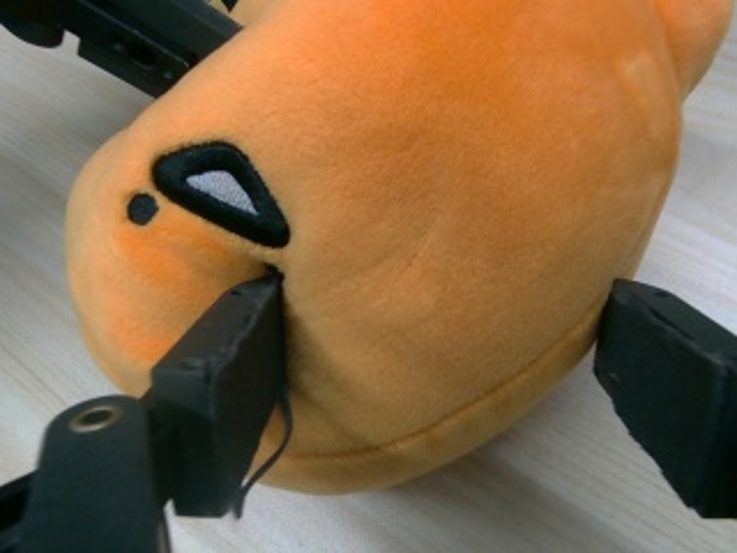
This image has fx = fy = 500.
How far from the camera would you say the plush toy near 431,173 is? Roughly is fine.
I'd say 3in.

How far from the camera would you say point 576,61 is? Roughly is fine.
I'd say 4in.

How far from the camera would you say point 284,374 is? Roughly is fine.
I'd say 4in.

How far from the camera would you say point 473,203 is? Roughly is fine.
I'd say 3in.

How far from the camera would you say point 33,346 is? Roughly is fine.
I'd say 7in.

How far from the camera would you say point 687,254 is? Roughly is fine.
I'd say 6in.

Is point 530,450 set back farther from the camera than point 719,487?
yes

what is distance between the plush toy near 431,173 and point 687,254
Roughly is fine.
I get 4in.

